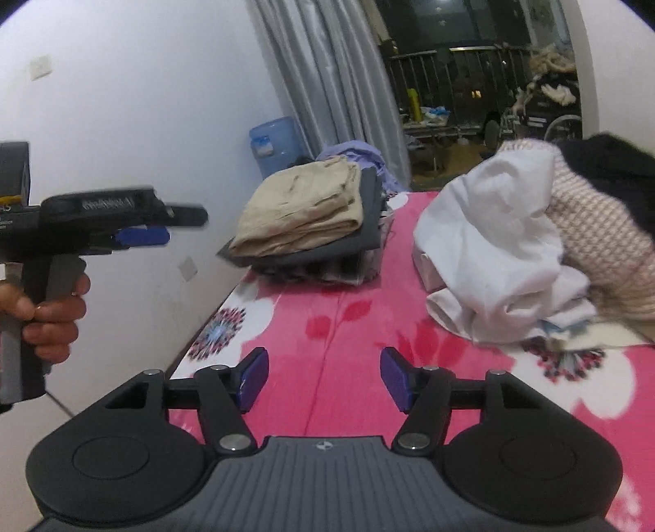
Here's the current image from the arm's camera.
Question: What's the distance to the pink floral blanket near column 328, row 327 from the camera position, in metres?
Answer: 0.45m.

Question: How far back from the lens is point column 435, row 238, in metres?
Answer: 0.45m.

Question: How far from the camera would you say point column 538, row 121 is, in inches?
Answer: 56in.

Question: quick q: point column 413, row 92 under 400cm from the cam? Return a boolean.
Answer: True

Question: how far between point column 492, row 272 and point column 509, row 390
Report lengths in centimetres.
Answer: 29cm.

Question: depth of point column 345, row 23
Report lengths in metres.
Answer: 1.10m.

